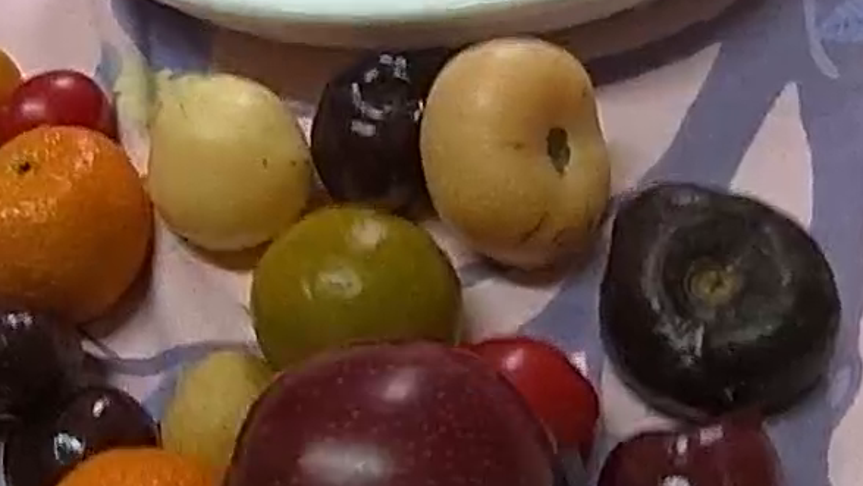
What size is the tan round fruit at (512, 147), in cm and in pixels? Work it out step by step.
Physical size ≈ 4.6 cm
Edge pixels: (488, 43), (540, 267)
Size in the image = √((540 − 488)² + (267 − 43)²) = 230 px
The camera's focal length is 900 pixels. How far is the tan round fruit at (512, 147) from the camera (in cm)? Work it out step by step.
Distance from the camera = focal length × physical size ÷ size in the image = 900 × 4.6 ÷ 230 = 18.0 cm
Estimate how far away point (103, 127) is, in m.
0.23
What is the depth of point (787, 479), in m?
0.16
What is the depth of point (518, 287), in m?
0.19
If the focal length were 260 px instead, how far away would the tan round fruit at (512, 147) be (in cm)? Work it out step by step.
Distance from the camera = focal length × physical size ÷ size in the image = 260 × 4.6 ÷ 230 = 5.2 cm
